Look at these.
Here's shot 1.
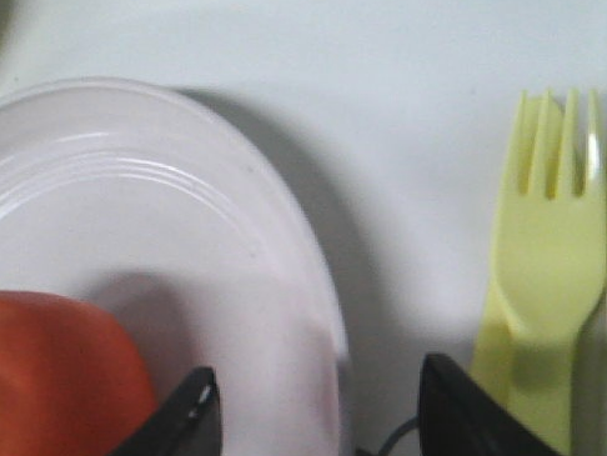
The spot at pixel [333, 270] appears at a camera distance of 159 mm.
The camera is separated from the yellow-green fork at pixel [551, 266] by 130 mm.
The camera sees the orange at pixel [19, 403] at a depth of 129 mm.
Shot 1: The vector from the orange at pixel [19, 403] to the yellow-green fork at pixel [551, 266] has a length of 116 mm.
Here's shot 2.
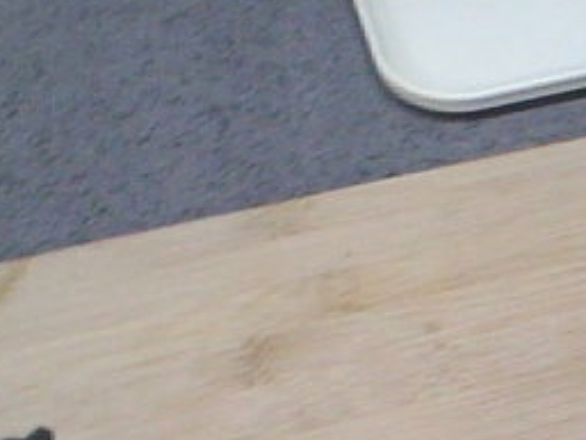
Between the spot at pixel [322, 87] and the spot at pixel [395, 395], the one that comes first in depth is the spot at pixel [395, 395].
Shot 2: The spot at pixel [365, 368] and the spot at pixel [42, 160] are 168 mm apart.
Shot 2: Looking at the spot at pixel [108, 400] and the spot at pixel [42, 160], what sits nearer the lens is the spot at pixel [108, 400].
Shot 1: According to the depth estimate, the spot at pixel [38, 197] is 212 mm from the camera.
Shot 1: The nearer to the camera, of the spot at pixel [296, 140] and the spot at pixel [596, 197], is the spot at pixel [596, 197].
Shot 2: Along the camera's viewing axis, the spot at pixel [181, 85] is 461 mm out.
